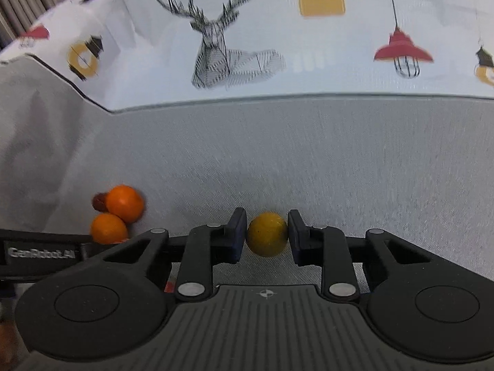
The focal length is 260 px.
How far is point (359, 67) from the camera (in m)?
0.281
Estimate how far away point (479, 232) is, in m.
0.151
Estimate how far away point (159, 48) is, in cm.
36.5
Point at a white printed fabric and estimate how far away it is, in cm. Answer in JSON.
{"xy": [304, 37], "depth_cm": 30.6}
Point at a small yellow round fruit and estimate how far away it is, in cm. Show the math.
Pixel: (267, 239)
Edges: (267, 211), (267, 257)
Size in pixels = 257 - 211 = 46 px
Physical size ≈ 2.4 cm
Depth = focal length · physical size / size in pixels = 260 · 2.4 / 46 = 13.6 cm
